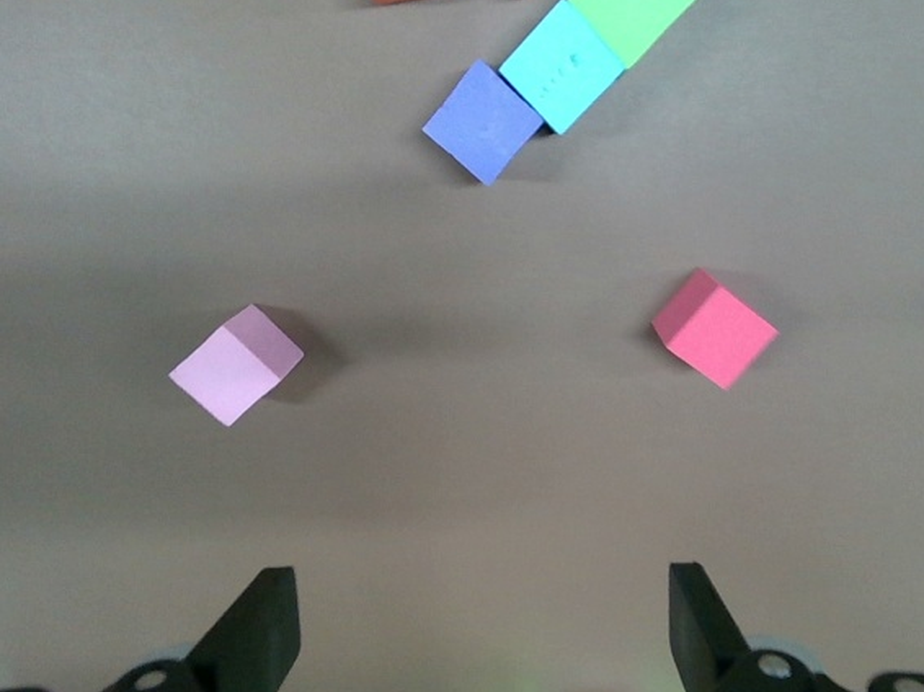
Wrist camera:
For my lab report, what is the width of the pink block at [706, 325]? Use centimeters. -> Approximately 7.8 centimeters.
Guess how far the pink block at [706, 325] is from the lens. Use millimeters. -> Approximately 466 millimeters.
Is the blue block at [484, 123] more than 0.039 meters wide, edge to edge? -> yep
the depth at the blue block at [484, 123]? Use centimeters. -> Somewhere near 41.8 centimeters.
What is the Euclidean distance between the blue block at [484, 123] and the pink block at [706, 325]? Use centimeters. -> About 21.4 centimeters.
